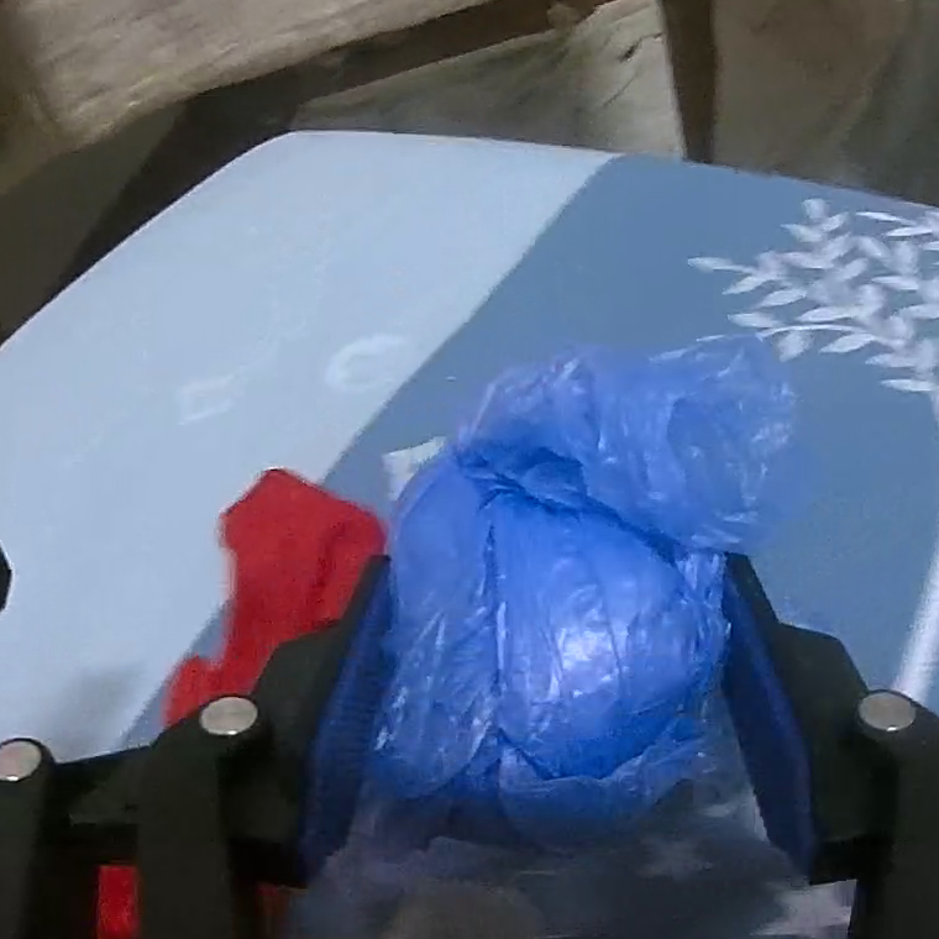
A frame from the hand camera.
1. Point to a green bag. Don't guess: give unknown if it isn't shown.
unknown
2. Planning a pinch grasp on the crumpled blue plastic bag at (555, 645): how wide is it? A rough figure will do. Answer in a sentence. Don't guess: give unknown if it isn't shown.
A grasp on the crumpled blue plastic bag at (555, 645) requires a jaw opening of about 2 inches.
